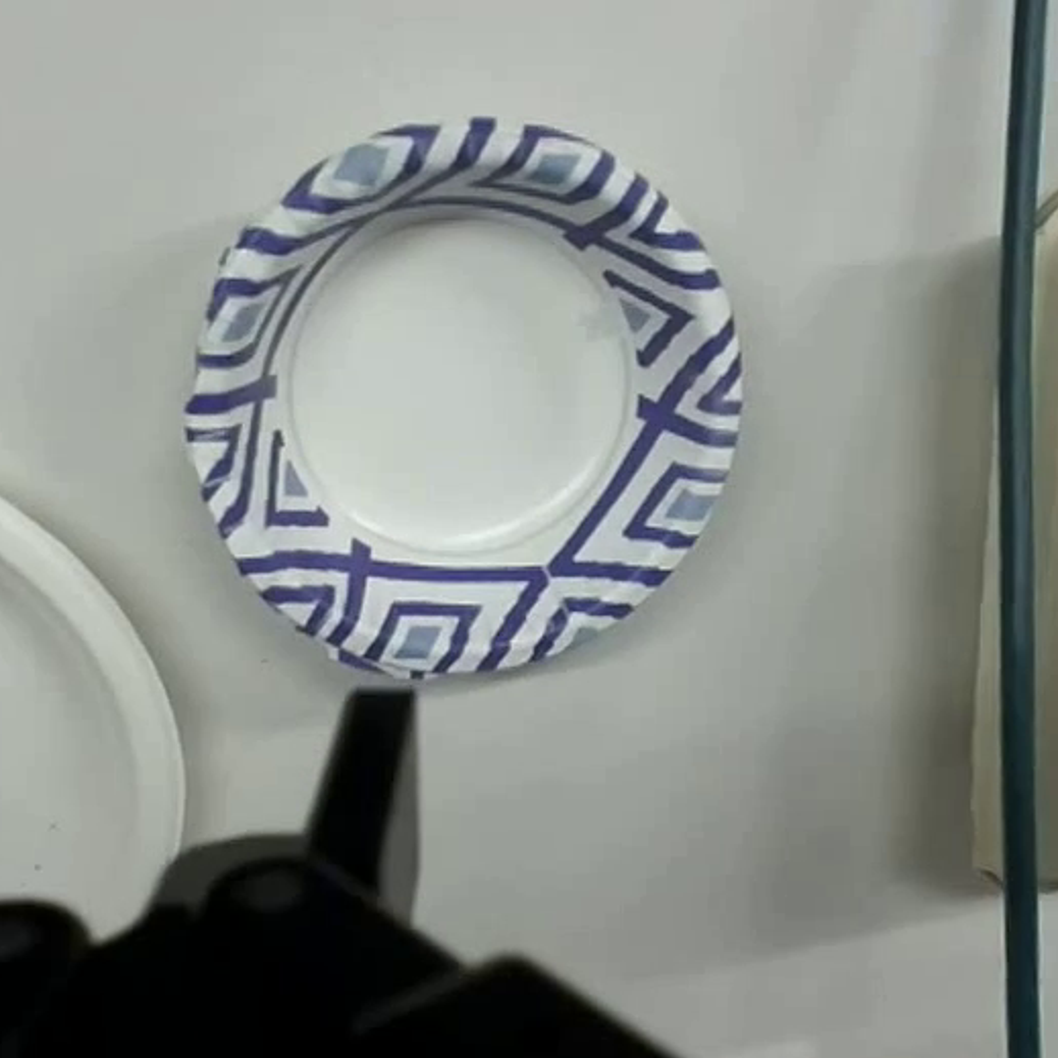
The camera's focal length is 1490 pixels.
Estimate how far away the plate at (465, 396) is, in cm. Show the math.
Physical size ~ 14.9 cm
Opposite edges: (215, 519), (715, 269)
Apparent size = sqrt((715 - 215)**2 + (519 - 269)**2) = 559 px
Depth = focal length * physical size / apparent size = 1490 * 14.9 / 559 = 39.7 cm
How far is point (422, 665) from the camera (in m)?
0.426
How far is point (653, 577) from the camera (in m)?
0.433
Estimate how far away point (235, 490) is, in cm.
40.1
